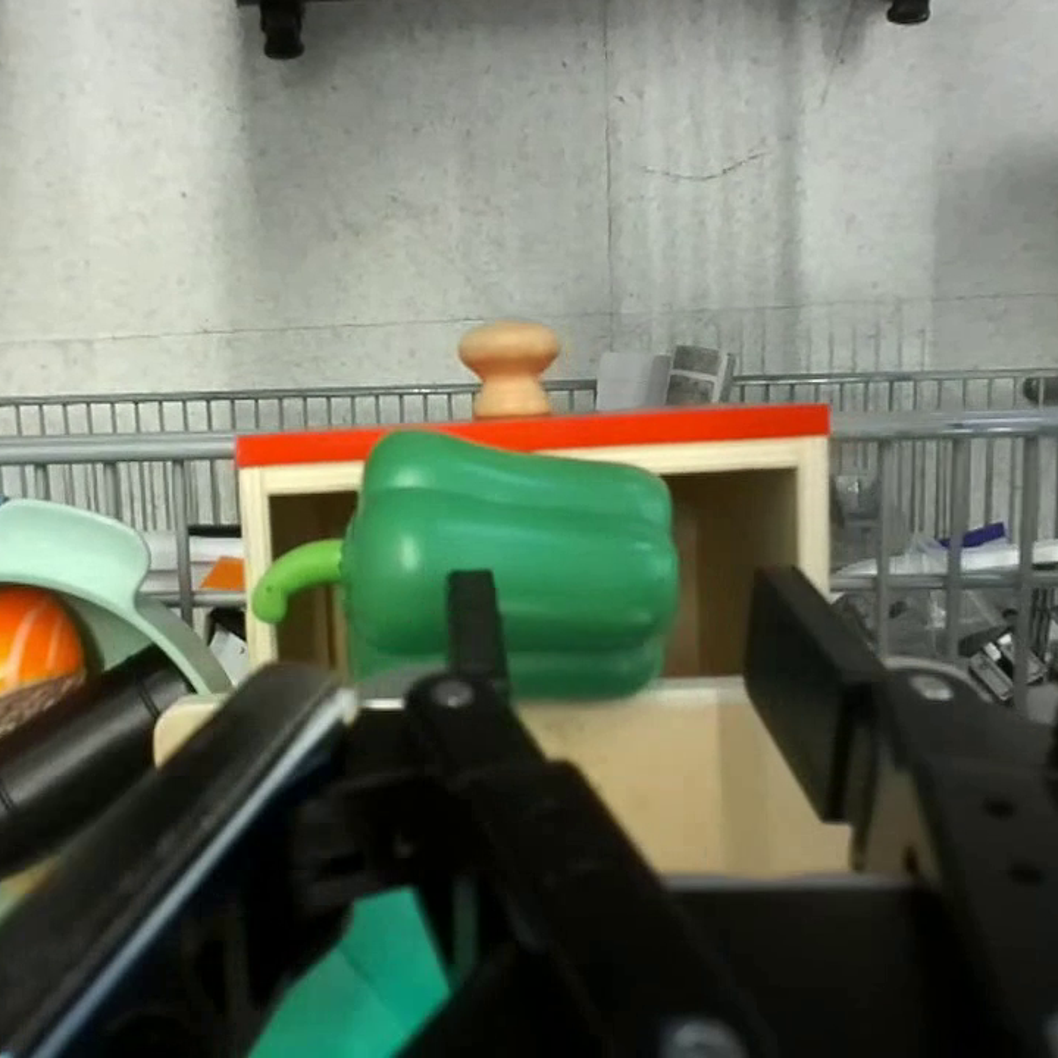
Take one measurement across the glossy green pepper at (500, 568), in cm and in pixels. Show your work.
Physical size ≈ 6.6 cm
Edge pixels: (302, 545), (676, 589)
Size in the image = √((676 − 302)² + (589 − 545)²) = 377 px
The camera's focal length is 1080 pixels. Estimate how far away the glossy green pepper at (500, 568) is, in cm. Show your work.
Distance from the camera = focal length × physical size ÷ size in the image = 1080 × 6.6 ÷ 377 = 18.9 cm
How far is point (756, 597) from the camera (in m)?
0.169
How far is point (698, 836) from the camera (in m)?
0.201
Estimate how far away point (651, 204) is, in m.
0.971
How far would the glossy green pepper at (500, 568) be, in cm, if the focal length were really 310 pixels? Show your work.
Distance from the camera = focal length × physical size ÷ size in the image = 310 × 6.6 ÷ 377 = 5.4 cm
